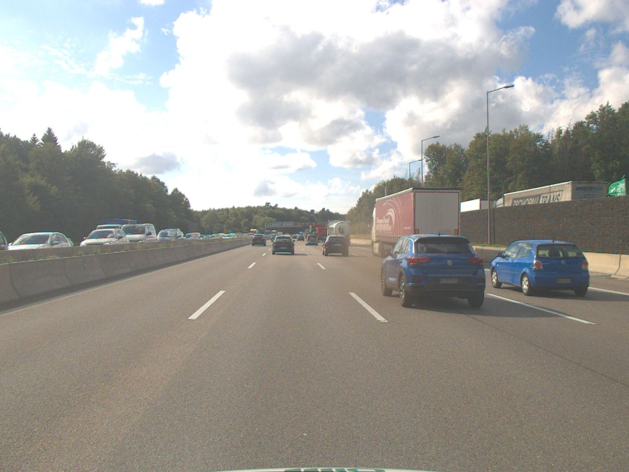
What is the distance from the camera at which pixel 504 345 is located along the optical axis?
9129 millimetres

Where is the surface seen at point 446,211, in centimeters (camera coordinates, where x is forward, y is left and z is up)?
(3267, -673, 120)

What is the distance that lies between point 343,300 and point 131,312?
5046 millimetres

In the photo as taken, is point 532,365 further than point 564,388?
Yes

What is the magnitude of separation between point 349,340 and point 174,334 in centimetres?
268

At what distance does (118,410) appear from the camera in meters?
5.54

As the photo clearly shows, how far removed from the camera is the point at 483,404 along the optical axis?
5829mm

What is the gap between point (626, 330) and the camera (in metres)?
10.6

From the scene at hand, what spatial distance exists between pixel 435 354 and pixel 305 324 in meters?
3.16

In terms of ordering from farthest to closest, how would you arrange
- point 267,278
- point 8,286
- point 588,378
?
point 267,278 → point 8,286 → point 588,378

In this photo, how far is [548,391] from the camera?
645 cm

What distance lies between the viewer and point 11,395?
605 cm

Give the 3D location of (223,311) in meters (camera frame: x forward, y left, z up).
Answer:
(12.60, 1.82, -1.43)

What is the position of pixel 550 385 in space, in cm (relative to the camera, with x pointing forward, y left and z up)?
(664, -244, -147)

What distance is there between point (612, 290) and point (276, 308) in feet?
35.1

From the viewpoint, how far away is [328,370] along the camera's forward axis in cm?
728

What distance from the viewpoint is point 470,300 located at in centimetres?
1229

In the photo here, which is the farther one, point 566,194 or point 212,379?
point 566,194

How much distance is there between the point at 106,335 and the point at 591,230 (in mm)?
31828

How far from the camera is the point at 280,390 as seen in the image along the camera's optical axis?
629cm

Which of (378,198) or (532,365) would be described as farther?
(378,198)

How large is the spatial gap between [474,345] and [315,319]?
346cm

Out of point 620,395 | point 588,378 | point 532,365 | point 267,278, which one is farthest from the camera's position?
point 267,278
